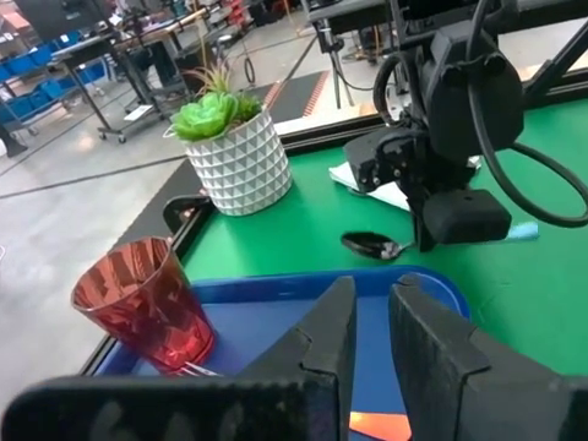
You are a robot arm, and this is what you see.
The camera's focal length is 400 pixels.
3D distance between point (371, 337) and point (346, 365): 0.31 meters
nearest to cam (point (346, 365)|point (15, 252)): point (346, 365)
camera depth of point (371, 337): 0.36 meters
